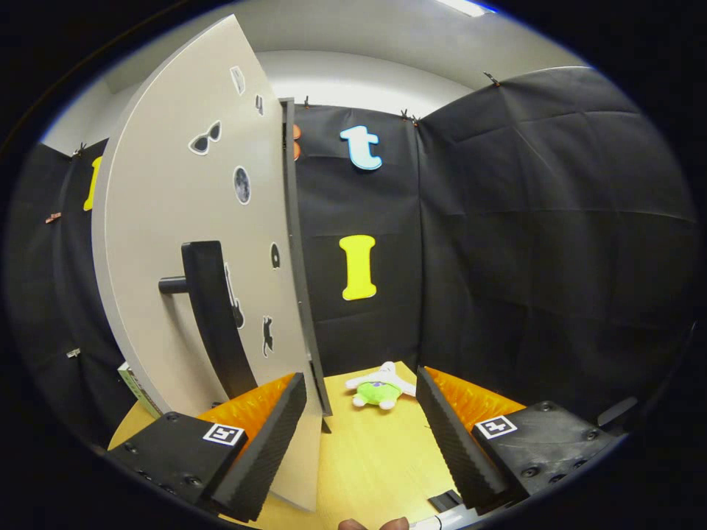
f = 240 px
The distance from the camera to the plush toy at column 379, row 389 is 666 mm.
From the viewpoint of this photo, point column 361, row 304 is 1155 mm away.
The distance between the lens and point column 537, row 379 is 602 mm.
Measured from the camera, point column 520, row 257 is 721 mm away.
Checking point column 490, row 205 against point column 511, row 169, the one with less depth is point column 511, row 169.
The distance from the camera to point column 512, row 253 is 757 mm.
